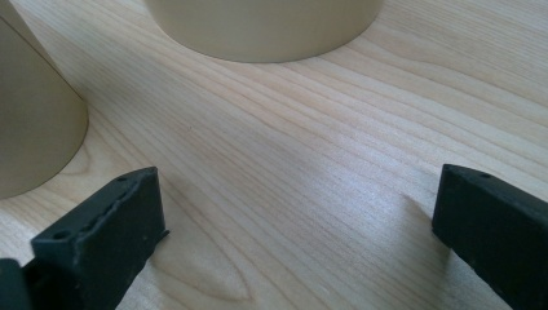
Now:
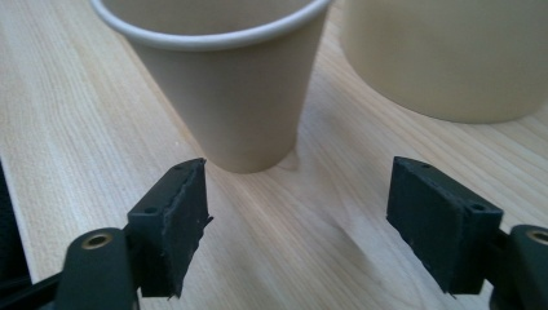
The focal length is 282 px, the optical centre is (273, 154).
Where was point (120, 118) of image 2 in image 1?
out of view
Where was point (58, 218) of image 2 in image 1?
out of view
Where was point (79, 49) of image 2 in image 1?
out of view
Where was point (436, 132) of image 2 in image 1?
[260, 79]
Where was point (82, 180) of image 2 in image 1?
out of view
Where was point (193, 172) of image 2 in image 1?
on the gripper
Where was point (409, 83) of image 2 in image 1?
[208, 27]
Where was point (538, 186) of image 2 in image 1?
[371, 112]
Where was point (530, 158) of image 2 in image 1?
[362, 83]
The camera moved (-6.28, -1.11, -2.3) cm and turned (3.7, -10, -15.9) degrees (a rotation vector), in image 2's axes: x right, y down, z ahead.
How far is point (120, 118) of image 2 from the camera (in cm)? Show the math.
Same point in image 1: out of view, so can't triangulate
Estimated depth ≈ 15.7 cm
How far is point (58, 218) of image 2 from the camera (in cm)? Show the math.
Same point in image 1: out of view, so can't triangulate
Estimated depth ≈ 12.7 cm
